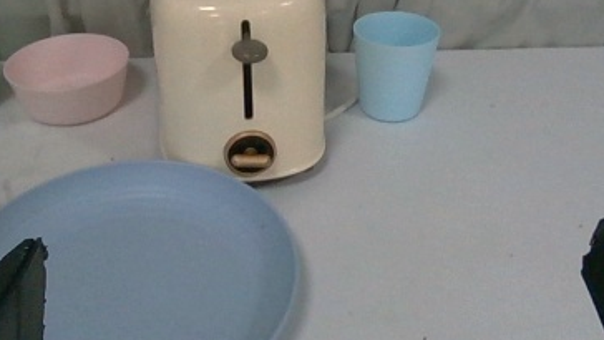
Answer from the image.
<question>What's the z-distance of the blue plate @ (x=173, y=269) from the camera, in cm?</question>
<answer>44.8 cm</answer>
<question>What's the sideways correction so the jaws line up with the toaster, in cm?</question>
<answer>left: 0.6 cm</answer>
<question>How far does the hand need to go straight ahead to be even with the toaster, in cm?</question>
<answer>33.9 cm</answer>
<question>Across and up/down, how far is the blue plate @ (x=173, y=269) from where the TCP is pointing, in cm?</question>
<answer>left: 5.0 cm; down: 25.7 cm</answer>
